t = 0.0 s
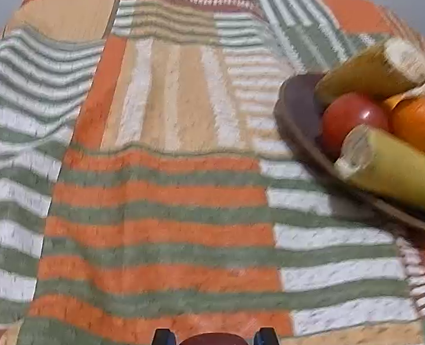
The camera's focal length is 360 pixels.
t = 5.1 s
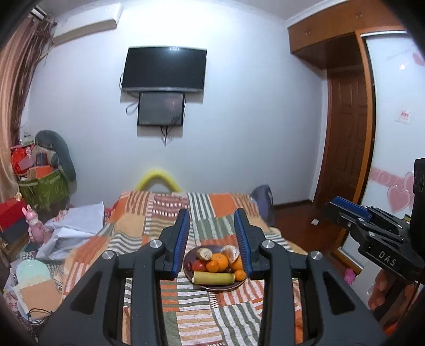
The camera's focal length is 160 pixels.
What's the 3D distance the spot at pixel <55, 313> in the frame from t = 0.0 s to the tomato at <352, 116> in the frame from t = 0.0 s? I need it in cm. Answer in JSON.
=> {"answer_cm": 19.5}
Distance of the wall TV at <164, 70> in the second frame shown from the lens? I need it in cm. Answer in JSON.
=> {"answer_cm": 115.7}
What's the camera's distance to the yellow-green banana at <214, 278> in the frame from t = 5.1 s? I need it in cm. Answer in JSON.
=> {"answer_cm": 35.3}
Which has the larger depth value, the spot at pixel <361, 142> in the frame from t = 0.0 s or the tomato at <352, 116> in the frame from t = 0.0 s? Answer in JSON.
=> {"answer": "tomato at <352, 116> in the frame from t = 0.0 s"}
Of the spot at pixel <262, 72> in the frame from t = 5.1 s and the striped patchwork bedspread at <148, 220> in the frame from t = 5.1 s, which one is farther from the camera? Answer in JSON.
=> {"answer": "spot at pixel <262, 72> in the frame from t = 5.1 s"}
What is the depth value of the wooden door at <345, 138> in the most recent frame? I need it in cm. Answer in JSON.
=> {"answer_cm": 149.9}
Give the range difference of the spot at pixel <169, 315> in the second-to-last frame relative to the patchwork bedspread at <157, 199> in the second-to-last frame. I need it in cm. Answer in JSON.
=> {"answer_cm": -4.3}
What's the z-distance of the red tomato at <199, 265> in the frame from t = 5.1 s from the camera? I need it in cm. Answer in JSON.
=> {"answer_cm": 38.6}
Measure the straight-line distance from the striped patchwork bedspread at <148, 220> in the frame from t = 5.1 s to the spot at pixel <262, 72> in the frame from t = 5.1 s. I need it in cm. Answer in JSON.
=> {"answer_cm": 170.4}
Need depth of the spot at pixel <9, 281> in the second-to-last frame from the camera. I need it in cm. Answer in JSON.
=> {"answer_cm": 12.8}
